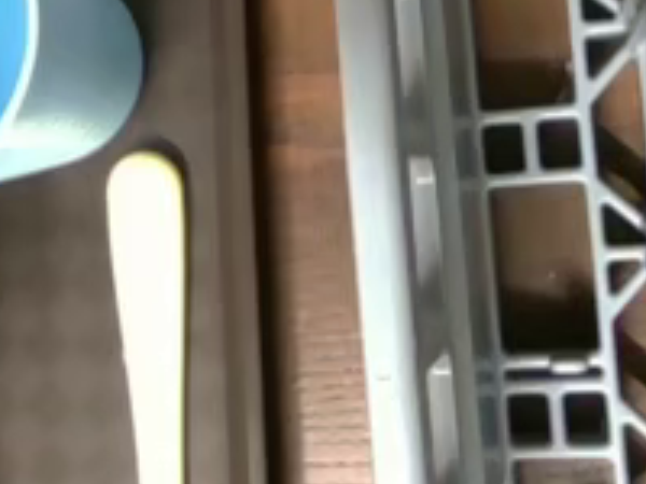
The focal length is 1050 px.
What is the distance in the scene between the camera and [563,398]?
26.6 centimetres

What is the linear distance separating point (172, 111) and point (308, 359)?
0.259 feet

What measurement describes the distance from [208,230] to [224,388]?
4.4 cm

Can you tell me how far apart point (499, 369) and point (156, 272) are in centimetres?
9.8

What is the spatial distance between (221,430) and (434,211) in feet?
0.356

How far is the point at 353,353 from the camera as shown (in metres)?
0.291

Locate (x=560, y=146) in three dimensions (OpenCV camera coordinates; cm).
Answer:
(6.0, -2.5, 26.6)

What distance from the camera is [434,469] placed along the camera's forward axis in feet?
0.639

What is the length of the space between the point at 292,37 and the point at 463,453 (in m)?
0.126

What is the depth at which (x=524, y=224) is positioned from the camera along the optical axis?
0.906 feet

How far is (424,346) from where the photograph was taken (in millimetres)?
195

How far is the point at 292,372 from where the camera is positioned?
295 millimetres

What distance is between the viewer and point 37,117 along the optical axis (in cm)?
23.3

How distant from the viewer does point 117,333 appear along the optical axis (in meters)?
0.305

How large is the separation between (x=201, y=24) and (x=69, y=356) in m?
0.104

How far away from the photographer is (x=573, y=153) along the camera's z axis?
0.265 m

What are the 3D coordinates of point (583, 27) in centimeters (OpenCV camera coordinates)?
(6.5, -5.4, 25.7)

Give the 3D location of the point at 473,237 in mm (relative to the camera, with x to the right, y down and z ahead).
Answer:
(36, -2, 257)
